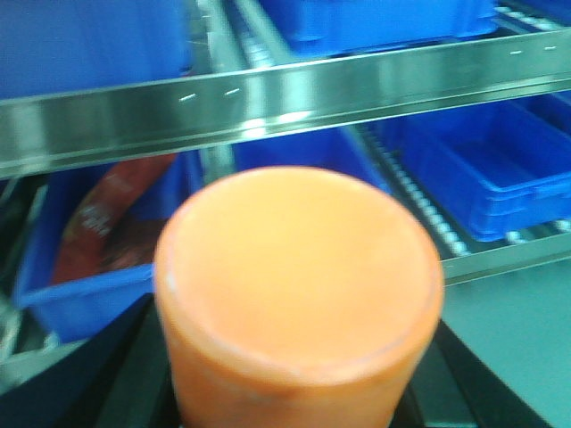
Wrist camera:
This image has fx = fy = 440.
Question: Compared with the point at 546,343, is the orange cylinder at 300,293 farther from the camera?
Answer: No.

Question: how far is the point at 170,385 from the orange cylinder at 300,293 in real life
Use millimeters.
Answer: Around 33 millimeters.

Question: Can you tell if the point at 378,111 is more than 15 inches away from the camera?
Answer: Yes.

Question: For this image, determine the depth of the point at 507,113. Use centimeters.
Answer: Estimated at 121.4 centimeters.

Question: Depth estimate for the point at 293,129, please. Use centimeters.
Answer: 61.5 centimeters from the camera.

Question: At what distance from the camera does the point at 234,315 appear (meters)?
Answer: Around 0.070 meters.

